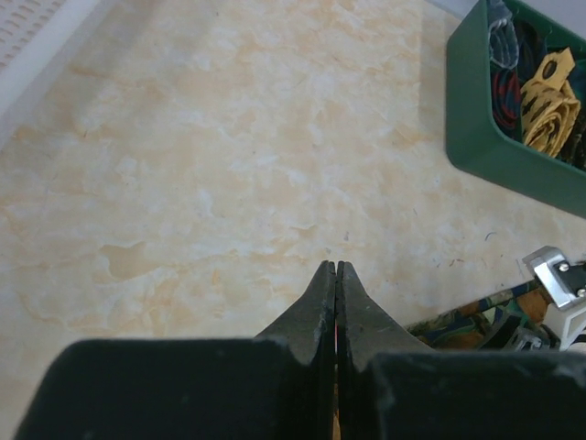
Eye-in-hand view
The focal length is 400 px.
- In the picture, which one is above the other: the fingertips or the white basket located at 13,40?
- the white basket located at 13,40
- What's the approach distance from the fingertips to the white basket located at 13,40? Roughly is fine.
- roughly 23 centimetres
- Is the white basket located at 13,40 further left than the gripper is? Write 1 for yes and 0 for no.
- 1
